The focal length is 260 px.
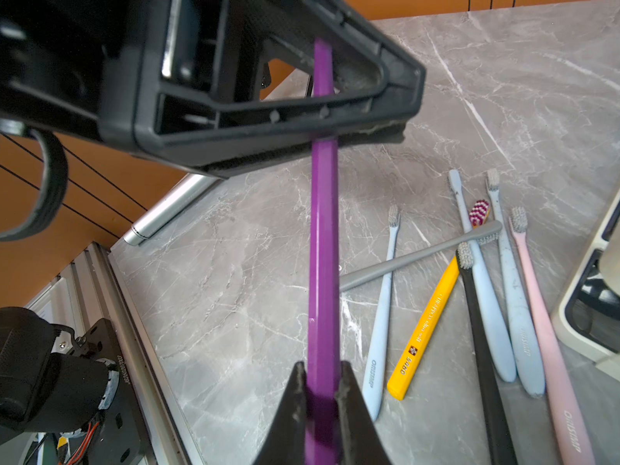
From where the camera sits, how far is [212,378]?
0.887 ft

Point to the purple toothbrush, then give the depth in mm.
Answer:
(323,262), 90 mm

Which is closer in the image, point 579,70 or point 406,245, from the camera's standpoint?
point 406,245

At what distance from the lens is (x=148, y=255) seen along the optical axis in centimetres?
42.9

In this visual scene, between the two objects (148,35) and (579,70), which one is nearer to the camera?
(148,35)

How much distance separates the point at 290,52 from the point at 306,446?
0.127 meters

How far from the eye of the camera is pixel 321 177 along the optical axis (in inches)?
3.57

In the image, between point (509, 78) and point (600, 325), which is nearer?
point (600, 325)

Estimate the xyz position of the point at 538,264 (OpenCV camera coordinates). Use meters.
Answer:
(0.190, 0.025, 0.207)

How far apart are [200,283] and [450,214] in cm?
31.0

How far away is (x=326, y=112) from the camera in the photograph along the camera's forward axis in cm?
8.0

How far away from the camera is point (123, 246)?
47.4cm

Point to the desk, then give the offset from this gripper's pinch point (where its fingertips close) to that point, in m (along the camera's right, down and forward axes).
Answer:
[522, 101], offset (0.251, -0.196, 0.202)

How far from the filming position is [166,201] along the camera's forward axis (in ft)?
1.444

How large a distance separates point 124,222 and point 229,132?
23.29 inches

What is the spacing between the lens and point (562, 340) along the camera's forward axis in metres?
0.175

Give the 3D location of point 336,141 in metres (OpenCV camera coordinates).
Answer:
(0.010, -0.030, 0.092)

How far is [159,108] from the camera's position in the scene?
7.0cm

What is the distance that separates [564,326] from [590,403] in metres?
0.043
